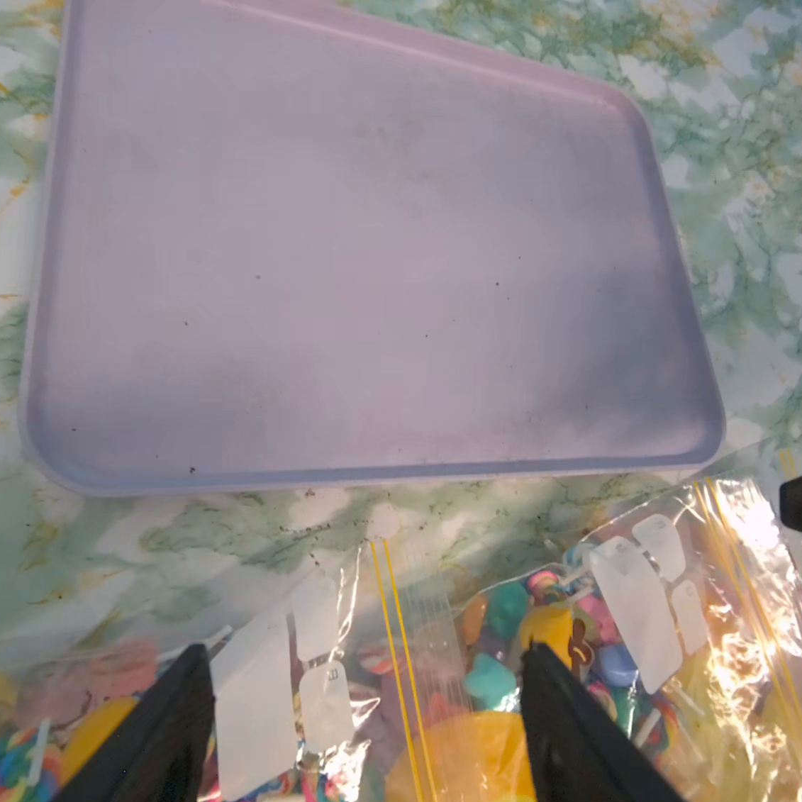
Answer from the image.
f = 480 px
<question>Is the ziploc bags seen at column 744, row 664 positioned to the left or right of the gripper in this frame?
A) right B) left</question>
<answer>A)</answer>
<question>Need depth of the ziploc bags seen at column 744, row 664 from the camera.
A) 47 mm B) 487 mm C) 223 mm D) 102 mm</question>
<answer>C)</answer>
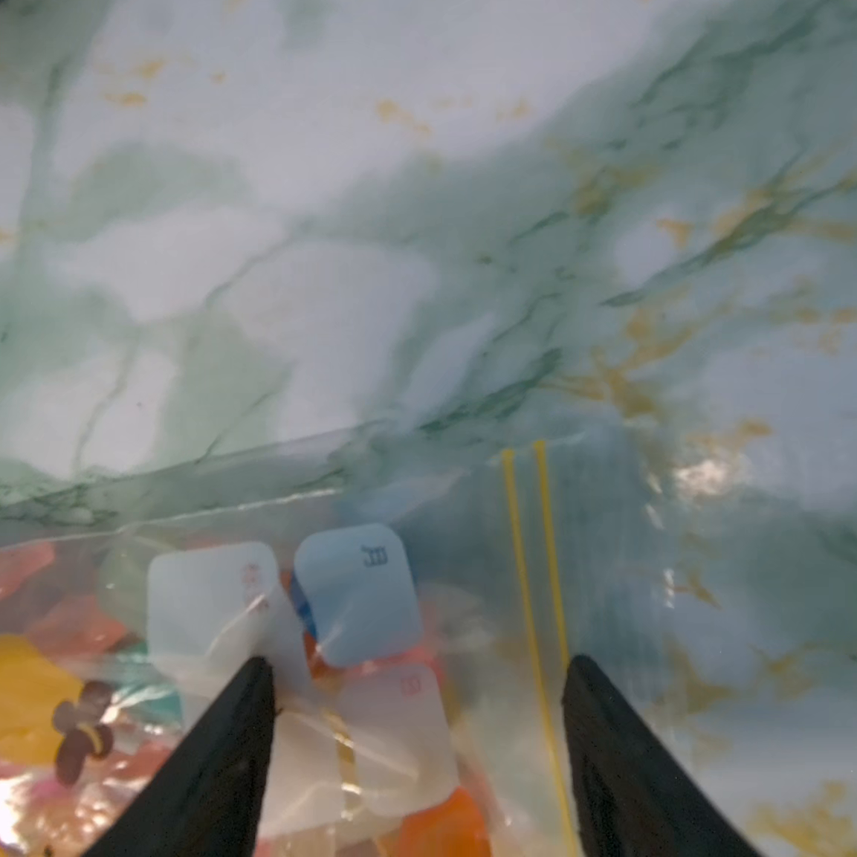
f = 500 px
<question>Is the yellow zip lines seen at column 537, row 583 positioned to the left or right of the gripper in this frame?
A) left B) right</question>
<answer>B)</answer>
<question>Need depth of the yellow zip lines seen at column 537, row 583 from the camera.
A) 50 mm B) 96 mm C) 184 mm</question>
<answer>B)</answer>
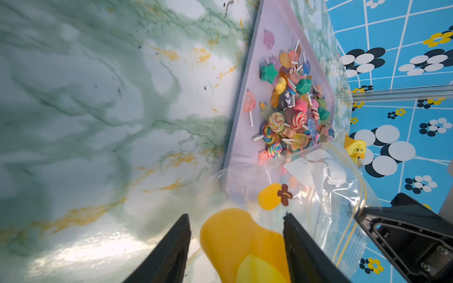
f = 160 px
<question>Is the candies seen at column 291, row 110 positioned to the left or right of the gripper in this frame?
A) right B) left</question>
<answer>A)</answer>
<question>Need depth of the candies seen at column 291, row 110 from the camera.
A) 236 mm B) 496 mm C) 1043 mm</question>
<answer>A)</answer>
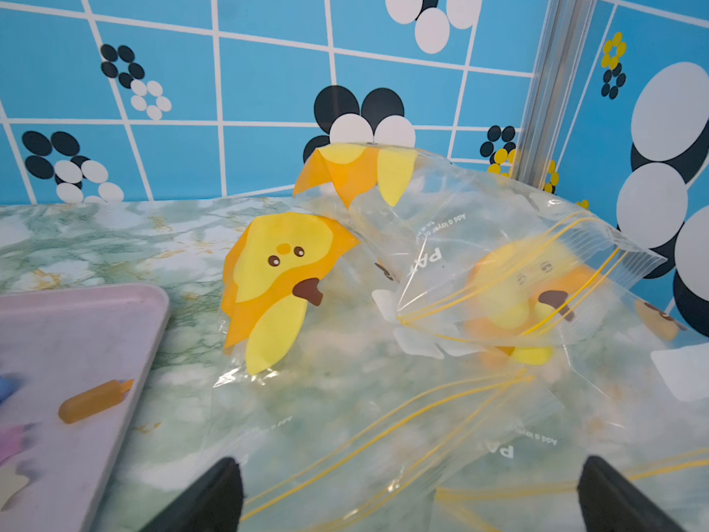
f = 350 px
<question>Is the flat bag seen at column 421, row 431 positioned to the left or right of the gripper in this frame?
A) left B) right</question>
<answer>B)</answer>
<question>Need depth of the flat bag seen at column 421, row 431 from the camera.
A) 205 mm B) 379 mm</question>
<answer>A)</answer>
